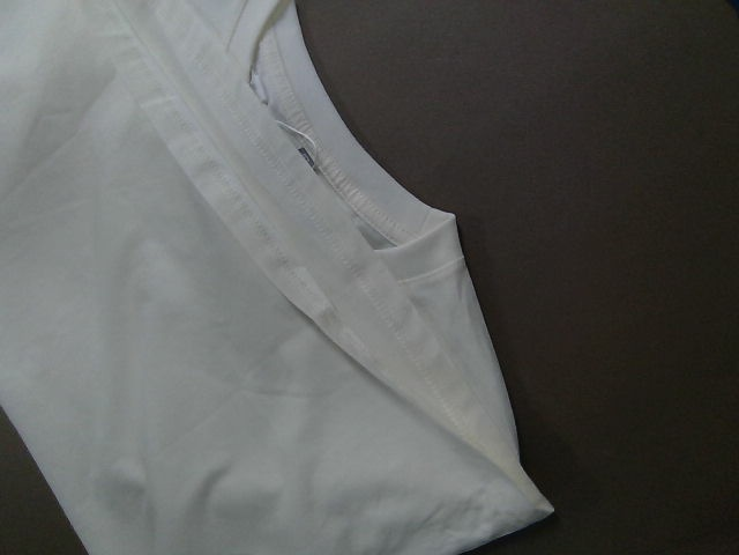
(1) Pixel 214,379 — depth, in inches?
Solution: roughly 14in
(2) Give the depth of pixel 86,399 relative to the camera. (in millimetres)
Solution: roughly 380mm
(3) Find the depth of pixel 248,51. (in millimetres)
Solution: roughly 325mm
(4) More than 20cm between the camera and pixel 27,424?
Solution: yes
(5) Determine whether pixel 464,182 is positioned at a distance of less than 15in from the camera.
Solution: yes
